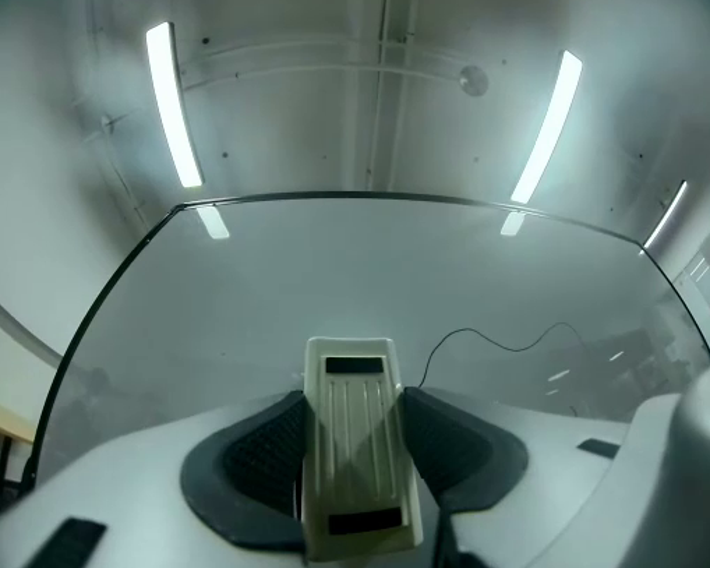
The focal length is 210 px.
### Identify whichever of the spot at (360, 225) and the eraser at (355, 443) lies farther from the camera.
The spot at (360, 225) is further.

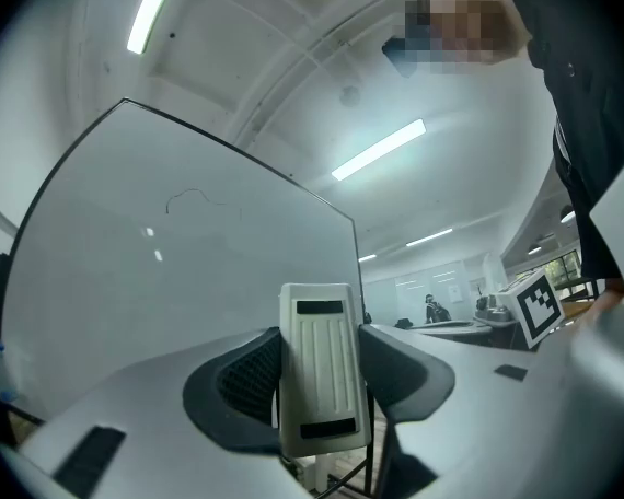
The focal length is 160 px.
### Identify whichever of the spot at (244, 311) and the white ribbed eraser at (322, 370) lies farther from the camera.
The spot at (244, 311) is further.

